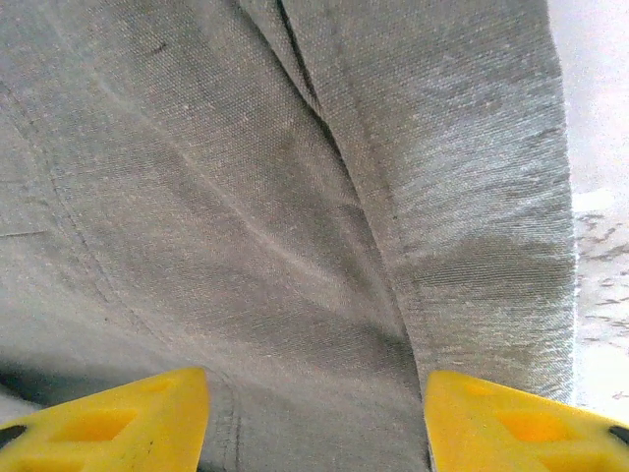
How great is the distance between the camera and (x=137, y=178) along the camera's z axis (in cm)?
10.8

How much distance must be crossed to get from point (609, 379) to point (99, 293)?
6.33 inches

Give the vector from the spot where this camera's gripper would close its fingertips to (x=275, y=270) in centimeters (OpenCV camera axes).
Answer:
(-1.2, -2.7, 2.2)

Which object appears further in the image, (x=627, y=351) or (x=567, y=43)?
(x=627, y=351)

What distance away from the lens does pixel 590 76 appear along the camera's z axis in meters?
0.07

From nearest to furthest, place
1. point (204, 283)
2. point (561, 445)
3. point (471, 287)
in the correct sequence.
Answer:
point (561, 445)
point (471, 287)
point (204, 283)

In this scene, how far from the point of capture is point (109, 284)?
0.429ft

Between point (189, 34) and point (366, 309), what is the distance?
8.3 cm

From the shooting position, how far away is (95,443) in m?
0.06

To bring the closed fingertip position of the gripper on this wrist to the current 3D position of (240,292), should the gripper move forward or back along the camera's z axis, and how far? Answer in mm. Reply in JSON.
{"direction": "forward", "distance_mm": 30}

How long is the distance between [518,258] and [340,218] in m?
0.04

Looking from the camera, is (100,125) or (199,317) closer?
(100,125)

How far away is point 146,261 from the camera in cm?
12.5

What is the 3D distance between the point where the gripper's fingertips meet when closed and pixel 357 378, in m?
0.04

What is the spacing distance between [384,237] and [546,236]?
0.114ft

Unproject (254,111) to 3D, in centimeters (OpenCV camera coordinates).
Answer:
(-1.4, -2.9, 8.7)

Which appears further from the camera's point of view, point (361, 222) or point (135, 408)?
point (361, 222)

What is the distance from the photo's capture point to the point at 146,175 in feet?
0.35

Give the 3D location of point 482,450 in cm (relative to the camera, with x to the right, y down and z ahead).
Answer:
(2.8, 3.5, 6.3)

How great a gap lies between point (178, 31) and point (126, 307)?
9.4 cm

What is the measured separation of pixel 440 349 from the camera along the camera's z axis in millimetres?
103

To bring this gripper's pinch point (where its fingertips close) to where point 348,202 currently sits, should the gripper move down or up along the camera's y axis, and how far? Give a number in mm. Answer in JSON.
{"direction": "up", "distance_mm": 45}

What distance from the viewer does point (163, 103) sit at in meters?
0.09

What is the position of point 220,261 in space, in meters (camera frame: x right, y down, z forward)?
(-0.029, 0.007, 0.119)

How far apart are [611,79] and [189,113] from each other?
0.274 ft

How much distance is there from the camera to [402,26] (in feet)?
0.22

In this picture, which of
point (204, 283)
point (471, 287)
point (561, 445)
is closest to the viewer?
point (561, 445)
